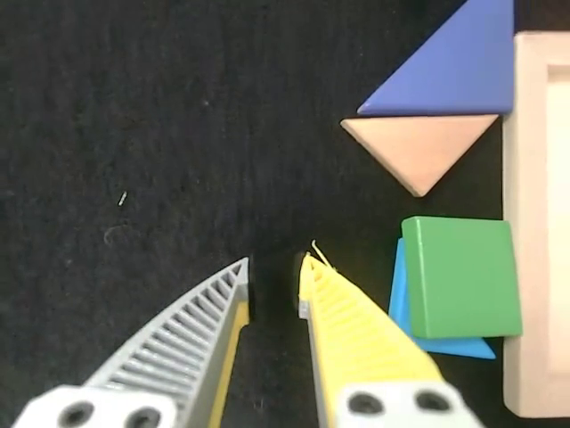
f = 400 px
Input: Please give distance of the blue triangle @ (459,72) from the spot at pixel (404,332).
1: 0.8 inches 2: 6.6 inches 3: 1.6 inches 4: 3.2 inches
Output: 4
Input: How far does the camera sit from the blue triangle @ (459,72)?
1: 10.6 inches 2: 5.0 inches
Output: 2
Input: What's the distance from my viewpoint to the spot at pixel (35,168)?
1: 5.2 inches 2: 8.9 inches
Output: 1
